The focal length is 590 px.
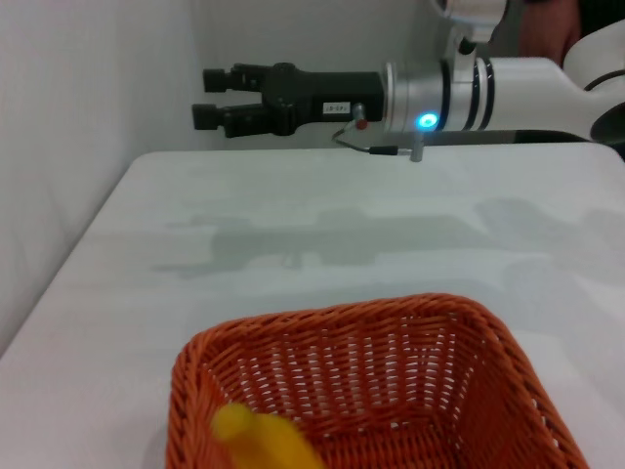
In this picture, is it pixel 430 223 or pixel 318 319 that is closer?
pixel 318 319

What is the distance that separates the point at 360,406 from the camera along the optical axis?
0.41 meters

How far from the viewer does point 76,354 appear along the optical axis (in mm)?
484

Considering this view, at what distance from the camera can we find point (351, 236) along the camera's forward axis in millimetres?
610

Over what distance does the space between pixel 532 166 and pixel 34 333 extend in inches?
22.23

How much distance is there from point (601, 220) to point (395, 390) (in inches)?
13.44

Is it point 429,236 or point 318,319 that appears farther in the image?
point 429,236

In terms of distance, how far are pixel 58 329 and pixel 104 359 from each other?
66mm

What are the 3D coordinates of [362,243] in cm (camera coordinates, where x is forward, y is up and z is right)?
(59.9, -0.7, 5.7)

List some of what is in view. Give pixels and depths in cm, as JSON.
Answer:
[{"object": "basket", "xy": [341, 314], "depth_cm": 37.3}]

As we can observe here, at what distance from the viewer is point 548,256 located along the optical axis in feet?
1.86

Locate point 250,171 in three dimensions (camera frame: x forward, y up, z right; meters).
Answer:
(0.739, 0.082, -0.069)

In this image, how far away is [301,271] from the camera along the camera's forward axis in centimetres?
56.5

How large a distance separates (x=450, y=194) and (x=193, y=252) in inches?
11.44

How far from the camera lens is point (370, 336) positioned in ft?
1.25

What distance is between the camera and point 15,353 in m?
0.49

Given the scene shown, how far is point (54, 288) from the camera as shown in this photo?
564 mm
